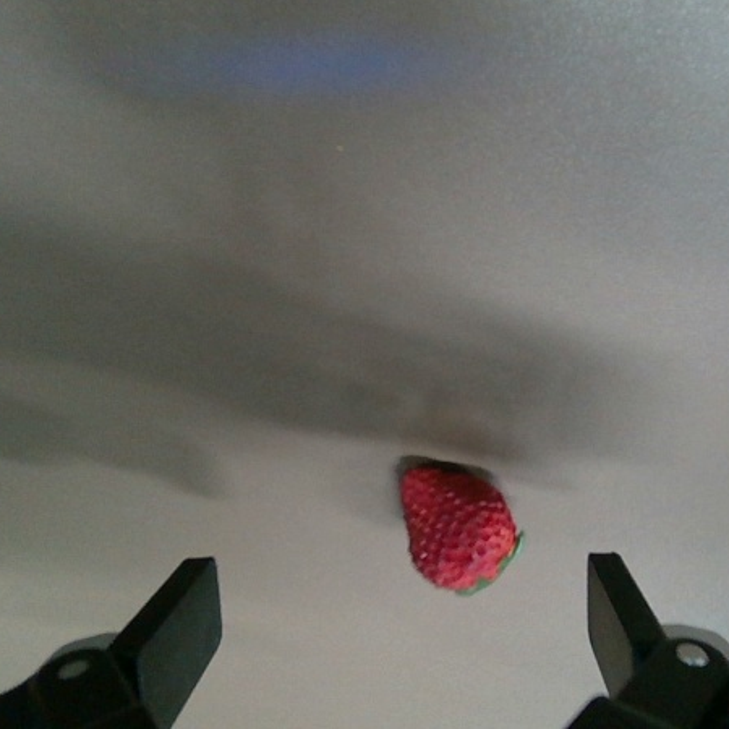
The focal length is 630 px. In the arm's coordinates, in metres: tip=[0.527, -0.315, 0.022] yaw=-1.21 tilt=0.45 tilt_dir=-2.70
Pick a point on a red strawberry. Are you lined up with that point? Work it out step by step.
Red strawberry: pixel (465, 538)
Spot straight below the gripper: (405, 519)
Error right in the picture ~ 0.017 m
Error up in the picture ~ 0.001 m
Picture right, in the arm's axes = (cos(yaw), sin(yaw)) = (cos(-1.21), sin(-1.21)) = (0.353, -0.936)
Picture up, in the arm's axes = (-sin(yaw), cos(yaw)) = (0.936, 0.353)
Move = error right * picture right + error up * picture up = 0.017 * (0.353, -0.936) + 0.001 * (0.936, 0.353) = (0.007, -0.016) m
New position = tip + move = (0.527, -0.315) + (0.007, -0.016) = (0.534, -0.331) m
Distance to move = sqrt(0.007**2 + (-0.016)**2) = 0.017 m
Lined up (within 0.02 m)? 0.017 < 0.02, so yes
